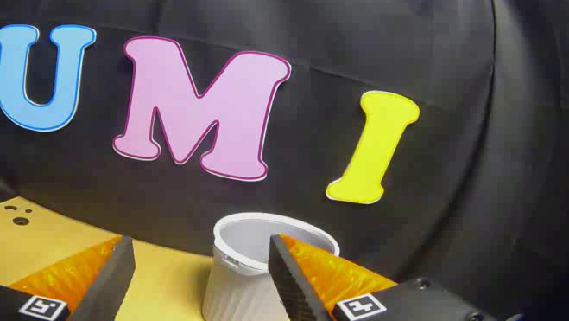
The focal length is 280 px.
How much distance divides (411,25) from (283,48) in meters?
0.266

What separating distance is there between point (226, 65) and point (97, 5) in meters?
0.298

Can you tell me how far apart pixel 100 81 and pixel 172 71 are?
0.153m

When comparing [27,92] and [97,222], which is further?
[97,222]

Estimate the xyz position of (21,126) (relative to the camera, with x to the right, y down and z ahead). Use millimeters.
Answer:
(-597, -65, 417)

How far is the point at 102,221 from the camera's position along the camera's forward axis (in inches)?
21.57

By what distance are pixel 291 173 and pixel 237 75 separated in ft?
0.769

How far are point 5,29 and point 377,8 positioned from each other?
816mm

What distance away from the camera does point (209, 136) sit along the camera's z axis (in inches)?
19.29

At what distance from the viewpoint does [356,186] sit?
57.2 centimetres

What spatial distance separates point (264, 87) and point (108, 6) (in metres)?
0.354

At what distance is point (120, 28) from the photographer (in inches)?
15.28

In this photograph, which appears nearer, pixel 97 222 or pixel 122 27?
pixel 122 27

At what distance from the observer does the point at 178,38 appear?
411mm

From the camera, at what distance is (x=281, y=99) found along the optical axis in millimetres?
482

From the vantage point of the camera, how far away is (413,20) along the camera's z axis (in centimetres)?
43.3

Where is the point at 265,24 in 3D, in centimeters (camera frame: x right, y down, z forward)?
(-2.0, -26.1, 42.3)

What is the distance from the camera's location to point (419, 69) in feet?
1.584

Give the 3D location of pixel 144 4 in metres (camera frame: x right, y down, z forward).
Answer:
(-0.238, -0.320, 0.377)

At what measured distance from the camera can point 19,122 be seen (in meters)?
0.411
